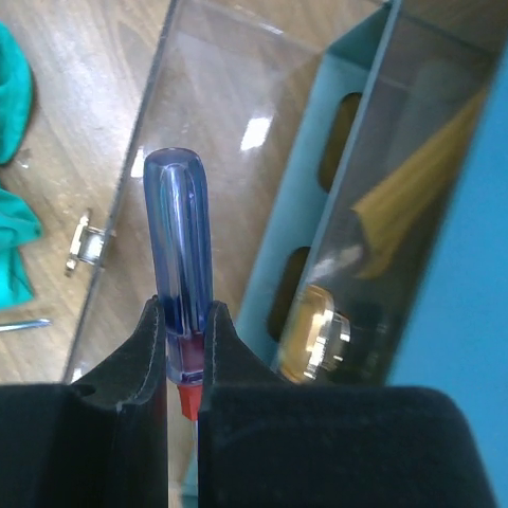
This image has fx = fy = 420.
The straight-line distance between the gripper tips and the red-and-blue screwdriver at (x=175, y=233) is 37 mm.
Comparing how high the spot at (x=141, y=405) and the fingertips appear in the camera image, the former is lower.
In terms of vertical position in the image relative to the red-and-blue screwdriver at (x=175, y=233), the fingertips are further down.
